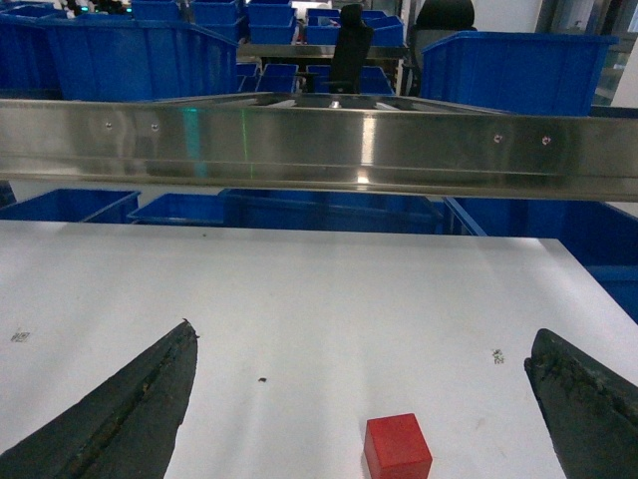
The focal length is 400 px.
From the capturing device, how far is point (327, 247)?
0.549 meters

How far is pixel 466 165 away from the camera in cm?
48.4

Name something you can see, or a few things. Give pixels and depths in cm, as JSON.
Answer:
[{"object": "magnetic block", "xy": [397, 446], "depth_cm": 25.7}, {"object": "white table", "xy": [300, 300], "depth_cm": 44.8}]

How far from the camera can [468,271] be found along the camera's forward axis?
1.663 feet

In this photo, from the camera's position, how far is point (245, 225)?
868 millimetres

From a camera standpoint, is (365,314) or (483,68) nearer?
(365,314)

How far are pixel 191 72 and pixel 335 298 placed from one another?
760 mm

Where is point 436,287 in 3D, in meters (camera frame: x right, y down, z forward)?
(0.128, 0.047, 0.477)

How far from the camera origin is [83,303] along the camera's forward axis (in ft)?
1.427

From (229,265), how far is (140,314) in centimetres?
12.1

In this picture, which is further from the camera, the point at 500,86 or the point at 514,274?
the point at 500,86

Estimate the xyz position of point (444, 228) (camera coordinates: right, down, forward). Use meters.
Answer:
(0.256, -0.045, 0.888)

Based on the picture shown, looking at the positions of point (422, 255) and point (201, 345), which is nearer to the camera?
point (201, 345)

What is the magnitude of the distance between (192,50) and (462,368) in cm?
92.3

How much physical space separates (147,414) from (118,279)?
451mm

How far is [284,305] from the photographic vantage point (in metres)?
0.439

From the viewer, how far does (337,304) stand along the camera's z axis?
1.453ft

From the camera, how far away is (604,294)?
1.547 ft
